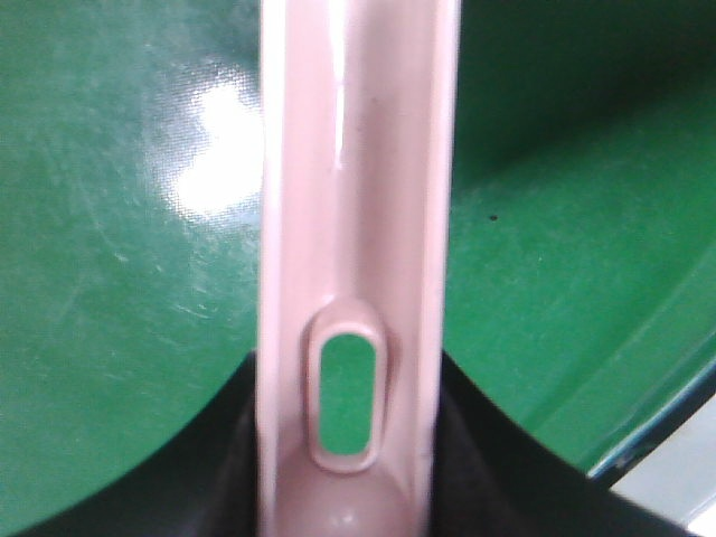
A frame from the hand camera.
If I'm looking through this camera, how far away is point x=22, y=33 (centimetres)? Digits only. 17
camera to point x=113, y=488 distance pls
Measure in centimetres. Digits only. 7
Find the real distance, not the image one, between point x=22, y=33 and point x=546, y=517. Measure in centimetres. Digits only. 19
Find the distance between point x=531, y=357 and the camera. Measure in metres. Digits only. 0.21
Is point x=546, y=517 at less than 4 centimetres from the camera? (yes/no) no
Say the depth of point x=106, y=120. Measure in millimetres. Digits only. 183
